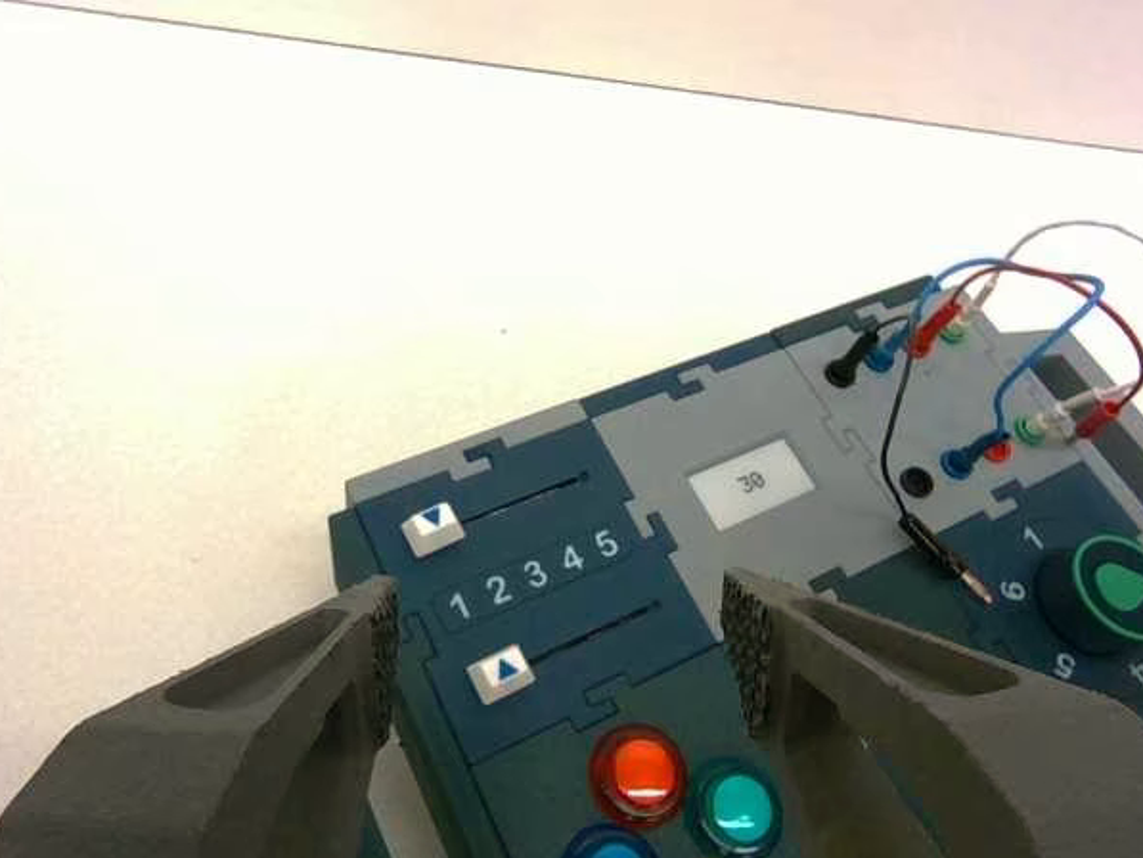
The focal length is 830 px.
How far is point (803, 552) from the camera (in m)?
0.315
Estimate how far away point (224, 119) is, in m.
0.490
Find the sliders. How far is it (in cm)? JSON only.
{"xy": [502, 671], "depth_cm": 26.6}
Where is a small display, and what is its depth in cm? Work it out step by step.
Position in the image: (749, 485)
Edges: (740, 455), (765, 513)
Span in pixels = √((765 − 740)² + (513 − 455)²) = 63 px
Real span ≈ 2.5 cm
Depth = focal length × real span ÷ span in pixels = 830 × 2.5 ÷ 63 = 32.9 cm
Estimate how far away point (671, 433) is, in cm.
33.0
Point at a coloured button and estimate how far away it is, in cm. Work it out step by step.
Position in the image: (642, 774)
Edges: (638, 724), (638, 828)
Span in pixels = 828 − 724 = 104 px
Real span ≈ 3.1 cm
Depth = focal length × real span ÷ span in pixels = 830 × 3.1 ÷ 104 = 24.7 cm
